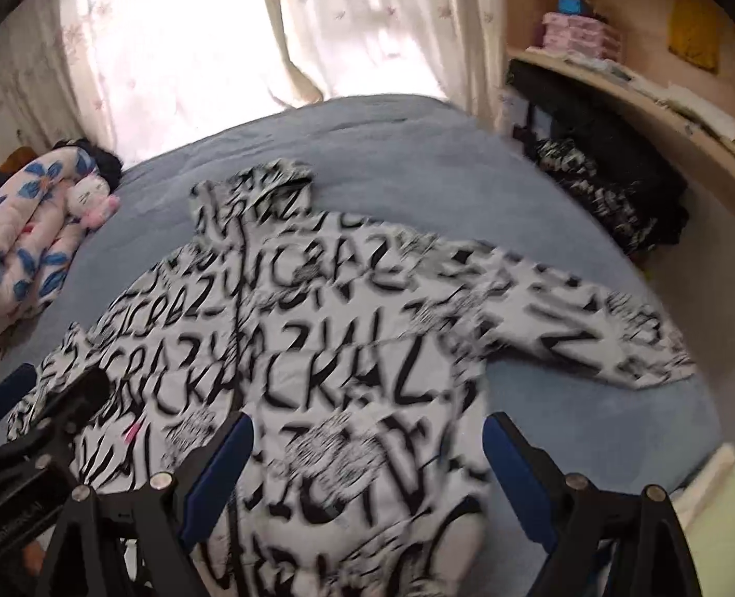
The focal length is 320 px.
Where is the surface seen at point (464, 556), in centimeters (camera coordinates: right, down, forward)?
(8.4, 21.7, 19.5)

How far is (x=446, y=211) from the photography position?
1.849 feet

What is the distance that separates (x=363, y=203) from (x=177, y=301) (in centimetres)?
39.0

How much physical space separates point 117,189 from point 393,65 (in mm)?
1241

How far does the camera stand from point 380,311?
417mm

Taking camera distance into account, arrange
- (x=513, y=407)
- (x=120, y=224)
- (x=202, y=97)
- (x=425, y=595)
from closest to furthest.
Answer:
(x=425, y=595)
(x=513, y=407)
(x=120, y=224)
(x=202, y=97)

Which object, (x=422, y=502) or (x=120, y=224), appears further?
(x=120, y=224)

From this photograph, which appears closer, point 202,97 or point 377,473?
point 377,473

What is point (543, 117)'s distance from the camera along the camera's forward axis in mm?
908

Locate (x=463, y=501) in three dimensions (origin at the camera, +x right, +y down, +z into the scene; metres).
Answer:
(0.087, 0.181, 0.235)

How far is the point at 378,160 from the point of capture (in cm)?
71.5

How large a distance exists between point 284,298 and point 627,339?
1.645ft

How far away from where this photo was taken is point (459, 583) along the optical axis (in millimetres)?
177

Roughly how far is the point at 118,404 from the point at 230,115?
1224 millimetres

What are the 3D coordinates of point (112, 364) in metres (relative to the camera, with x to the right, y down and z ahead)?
(-0.428, 0.098, 0.398)

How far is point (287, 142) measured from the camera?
867 mm

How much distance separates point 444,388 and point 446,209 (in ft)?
1.185

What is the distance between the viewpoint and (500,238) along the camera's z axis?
1.647 feet

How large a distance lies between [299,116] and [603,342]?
1174 mm

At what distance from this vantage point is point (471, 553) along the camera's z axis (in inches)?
7.79

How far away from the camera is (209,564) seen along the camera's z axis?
0.195 metres

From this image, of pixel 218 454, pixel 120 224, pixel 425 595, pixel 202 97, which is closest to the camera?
pixel 218 454

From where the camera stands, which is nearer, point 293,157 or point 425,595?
point 425,595
